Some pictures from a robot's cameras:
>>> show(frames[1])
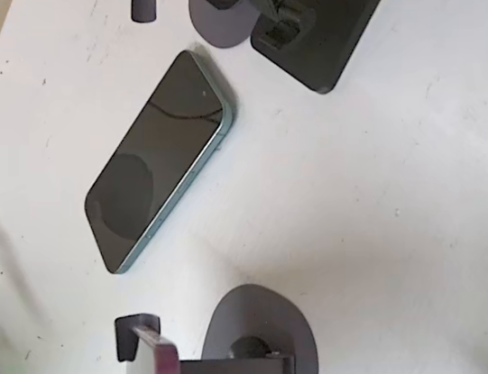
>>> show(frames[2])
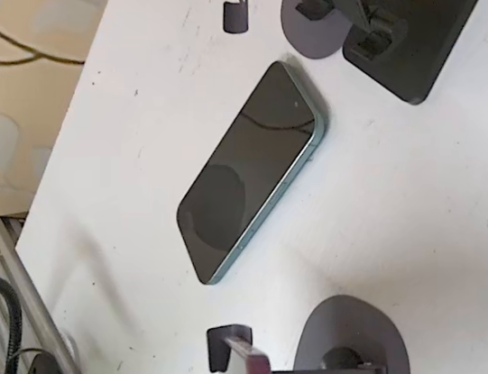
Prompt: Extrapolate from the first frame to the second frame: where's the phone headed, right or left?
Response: right

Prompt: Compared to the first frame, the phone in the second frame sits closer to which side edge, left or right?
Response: right

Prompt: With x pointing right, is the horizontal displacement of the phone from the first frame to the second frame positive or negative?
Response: positive

